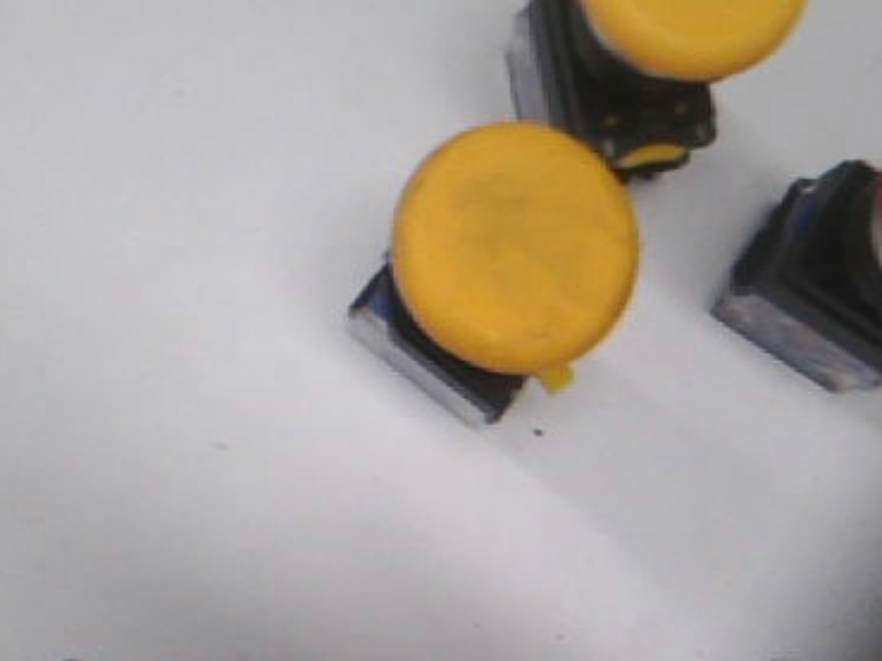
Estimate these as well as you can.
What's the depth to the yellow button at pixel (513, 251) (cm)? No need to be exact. 17 centimetres.
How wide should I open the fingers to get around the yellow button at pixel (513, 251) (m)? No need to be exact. 0.04 metres.
